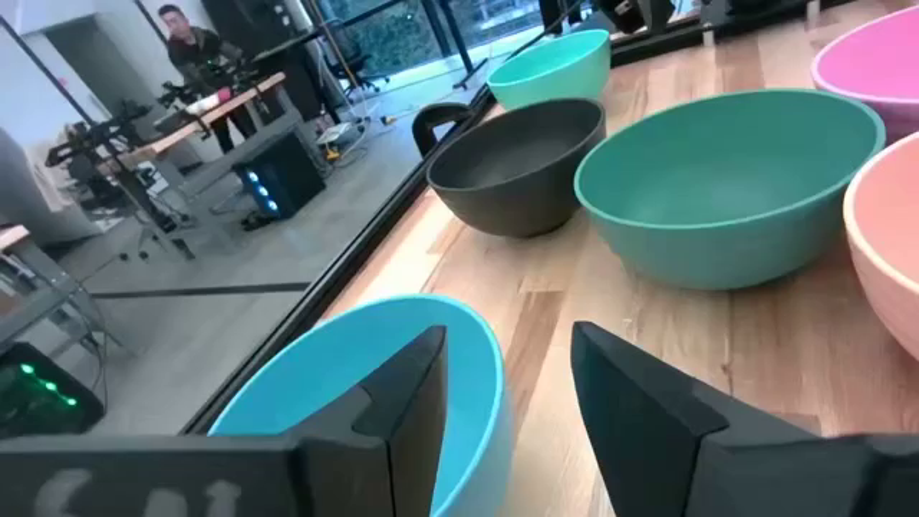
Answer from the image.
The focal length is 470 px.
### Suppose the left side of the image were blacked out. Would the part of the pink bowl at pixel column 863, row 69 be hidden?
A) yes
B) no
B) no

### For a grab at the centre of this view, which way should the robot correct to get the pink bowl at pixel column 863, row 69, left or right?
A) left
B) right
B) right

